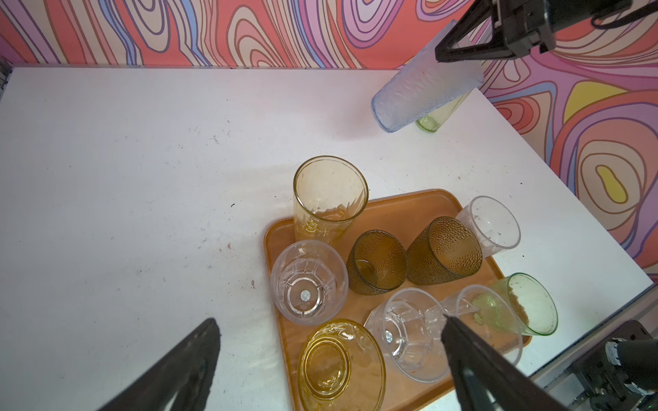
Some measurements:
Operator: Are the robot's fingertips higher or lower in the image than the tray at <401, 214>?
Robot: Lower
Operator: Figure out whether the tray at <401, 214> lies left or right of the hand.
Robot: Right
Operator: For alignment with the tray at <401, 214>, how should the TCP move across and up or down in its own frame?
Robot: 13.5 cm right; 12.6 cm down
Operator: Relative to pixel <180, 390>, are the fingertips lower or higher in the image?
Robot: Higher
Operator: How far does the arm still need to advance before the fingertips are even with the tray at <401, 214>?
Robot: 31.1 cm
